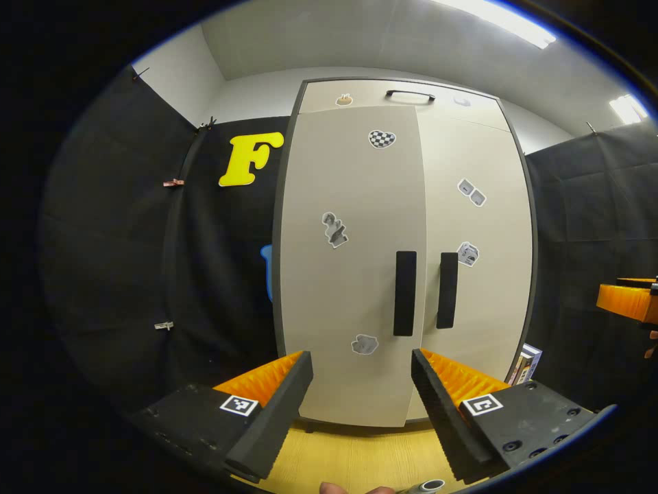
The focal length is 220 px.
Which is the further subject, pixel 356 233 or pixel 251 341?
pixel 251 341

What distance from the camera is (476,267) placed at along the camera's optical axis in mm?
304

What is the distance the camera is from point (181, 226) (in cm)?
83.4

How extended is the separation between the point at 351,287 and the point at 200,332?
0.917m

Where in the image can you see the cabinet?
(404, 253)

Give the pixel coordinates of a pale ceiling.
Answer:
(362, 35)

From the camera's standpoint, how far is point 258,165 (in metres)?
0.894

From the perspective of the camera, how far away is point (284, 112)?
36.46 inches

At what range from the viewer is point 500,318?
0.289 meters

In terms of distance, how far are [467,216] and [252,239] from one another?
79.8cm

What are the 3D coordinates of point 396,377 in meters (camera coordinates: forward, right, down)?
(0.292, 0.103, 0.246)

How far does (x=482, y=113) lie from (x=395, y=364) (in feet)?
2.008

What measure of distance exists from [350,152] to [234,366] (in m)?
1.118

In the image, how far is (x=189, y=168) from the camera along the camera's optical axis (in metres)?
0.843

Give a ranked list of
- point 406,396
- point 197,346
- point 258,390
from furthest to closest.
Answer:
point 197,346
point 406,396
point 258,390

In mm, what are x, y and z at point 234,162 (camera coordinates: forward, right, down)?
(885, -450, -439)

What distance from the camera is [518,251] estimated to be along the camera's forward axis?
29.1cm

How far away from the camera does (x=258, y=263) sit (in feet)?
2.908

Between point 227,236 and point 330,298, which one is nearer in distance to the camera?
point 330,298
